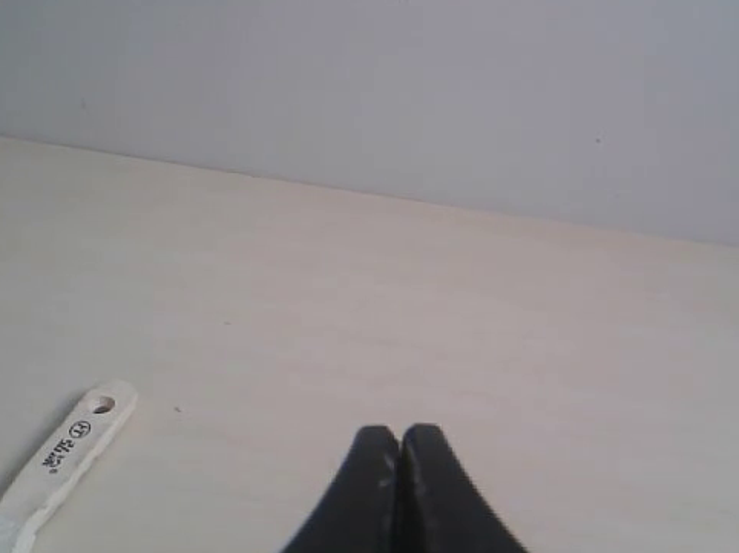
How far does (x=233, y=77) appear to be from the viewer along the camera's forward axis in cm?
64.3

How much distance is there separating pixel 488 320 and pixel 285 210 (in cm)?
21.1

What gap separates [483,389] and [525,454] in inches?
2.15

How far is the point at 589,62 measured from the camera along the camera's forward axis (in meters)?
0.582

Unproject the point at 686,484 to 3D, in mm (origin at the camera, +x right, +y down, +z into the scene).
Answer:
(166, 109, 394)

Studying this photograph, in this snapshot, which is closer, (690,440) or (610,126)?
(690,440)

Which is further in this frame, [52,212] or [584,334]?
[52,212]

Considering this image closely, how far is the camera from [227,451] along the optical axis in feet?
1.267

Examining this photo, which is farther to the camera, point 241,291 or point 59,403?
point 241,291

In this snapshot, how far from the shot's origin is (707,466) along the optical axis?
0.407 meters

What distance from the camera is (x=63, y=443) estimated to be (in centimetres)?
37.3

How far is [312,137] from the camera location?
2.165 feet

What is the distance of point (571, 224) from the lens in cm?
65.8

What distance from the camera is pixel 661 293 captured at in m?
0.566

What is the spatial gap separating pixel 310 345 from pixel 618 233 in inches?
12.60

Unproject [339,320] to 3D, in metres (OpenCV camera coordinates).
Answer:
(-0.020, 0.029, 0.495)

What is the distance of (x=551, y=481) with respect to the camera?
1.267 ft

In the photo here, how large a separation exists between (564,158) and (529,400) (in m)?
0.264

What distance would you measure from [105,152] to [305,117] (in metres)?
0.193

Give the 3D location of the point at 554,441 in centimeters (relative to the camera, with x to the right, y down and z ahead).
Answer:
(10.1, 9.1, 41.3)

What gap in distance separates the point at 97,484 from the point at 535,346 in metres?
0.273

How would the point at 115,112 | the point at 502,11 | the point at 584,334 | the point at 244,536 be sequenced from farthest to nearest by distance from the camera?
the point at 115,112 → the point at 502,11 → the point at 584,334 → the point at 244,536

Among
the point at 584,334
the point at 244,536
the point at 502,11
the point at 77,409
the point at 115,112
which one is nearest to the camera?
the point at 244,536
